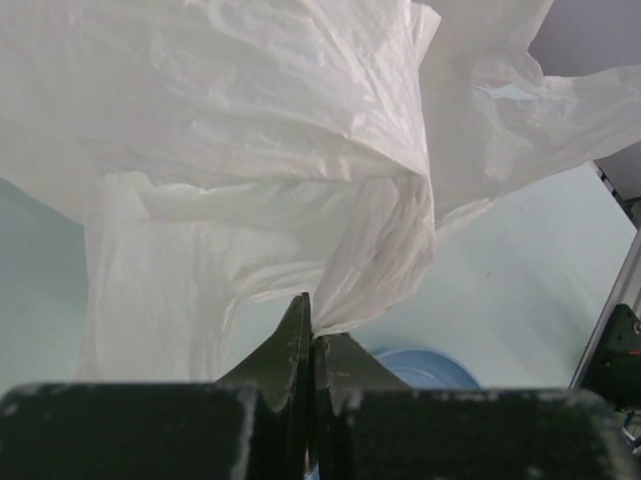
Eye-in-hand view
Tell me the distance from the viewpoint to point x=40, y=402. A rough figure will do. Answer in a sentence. From where the picture was taken, point x=40, y=402 is about 3 cm away.
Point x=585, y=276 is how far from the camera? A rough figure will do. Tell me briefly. The camera's distance to point x=585, y=276 comes out to 56 cm.
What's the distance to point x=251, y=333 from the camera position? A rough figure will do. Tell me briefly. The z-distance from the camera to point x=251, y=333 is 34 cm.
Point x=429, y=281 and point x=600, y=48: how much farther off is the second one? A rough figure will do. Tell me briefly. The range offset of point x=600, y=48 beyond point x=429, y=281 is 15 cm.
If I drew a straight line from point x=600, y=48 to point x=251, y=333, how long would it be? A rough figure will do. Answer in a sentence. Taking depth into account, point x=600, y=48 and point x=251, y=333 are 58 cm apart.
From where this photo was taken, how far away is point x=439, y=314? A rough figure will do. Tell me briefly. Point x=439, y=314 lies at roughly 44 cm from the camera.
